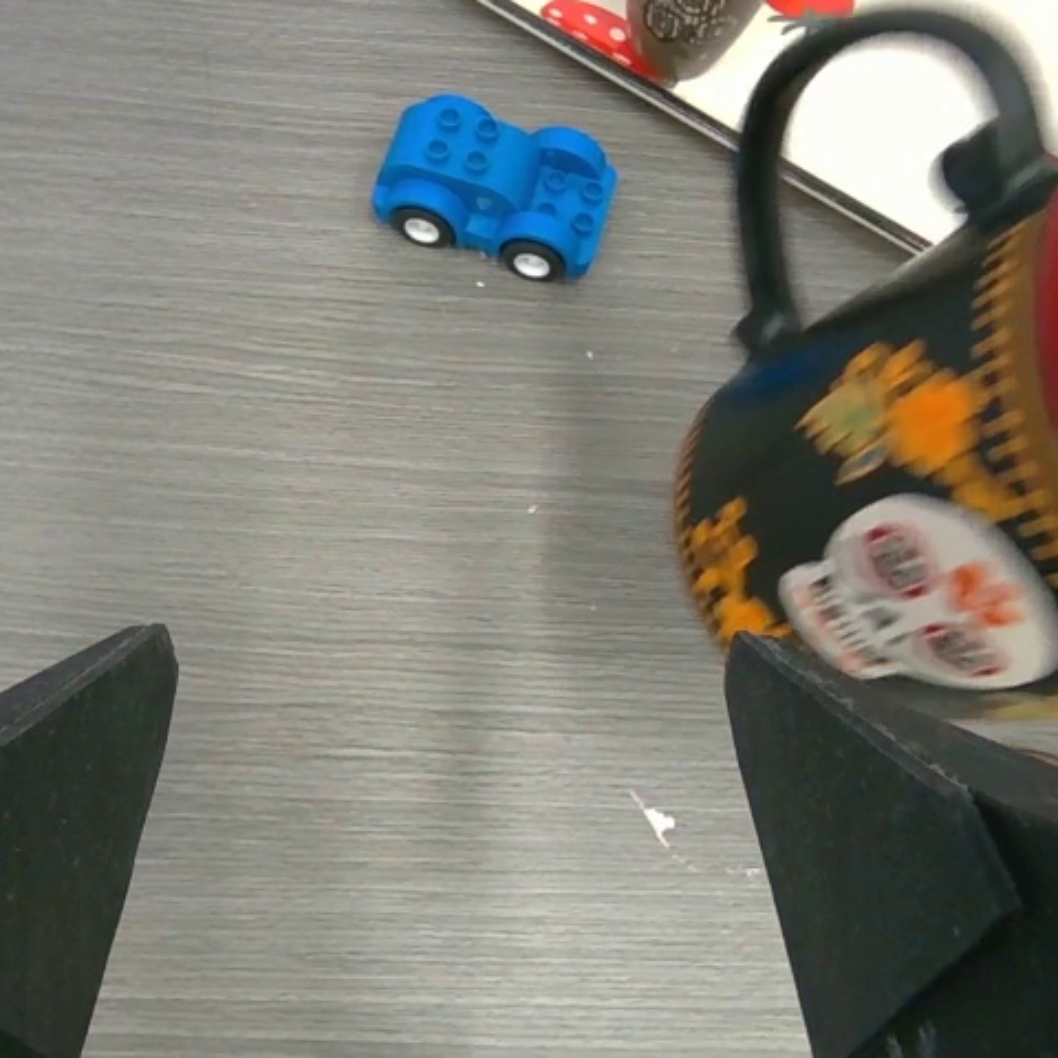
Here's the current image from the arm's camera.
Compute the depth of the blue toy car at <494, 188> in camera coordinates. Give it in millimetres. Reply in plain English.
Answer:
Along the camera's viewing axis, the blue toy car at <494, 188> is 377 millimetres out.
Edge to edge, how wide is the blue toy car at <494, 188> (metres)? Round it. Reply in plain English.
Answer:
The true width of the blue toy car at <494, 188> is 0.05 metres.
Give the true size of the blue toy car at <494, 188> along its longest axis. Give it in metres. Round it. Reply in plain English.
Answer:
The estimated length of the blue toy car at <494, 188> is 0.09 metres.
